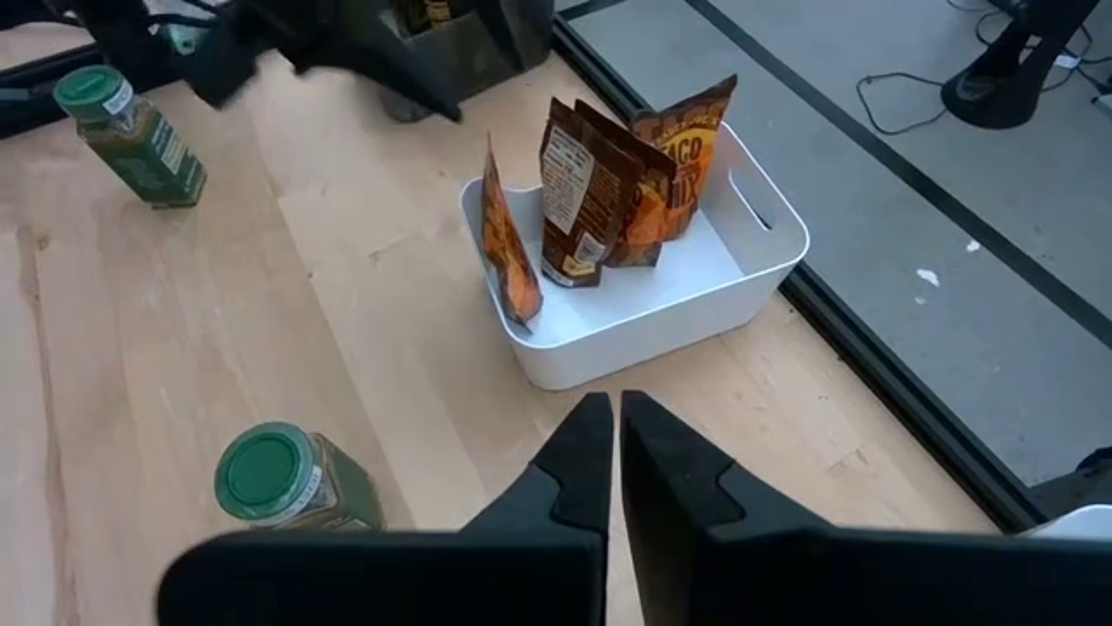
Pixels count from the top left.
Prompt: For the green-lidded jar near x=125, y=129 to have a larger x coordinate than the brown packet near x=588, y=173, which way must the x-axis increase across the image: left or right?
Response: Left.

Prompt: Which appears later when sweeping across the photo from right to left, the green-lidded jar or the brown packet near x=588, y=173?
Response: The green-lidded jar.

